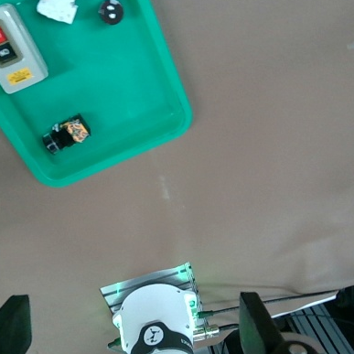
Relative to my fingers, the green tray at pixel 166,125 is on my right.
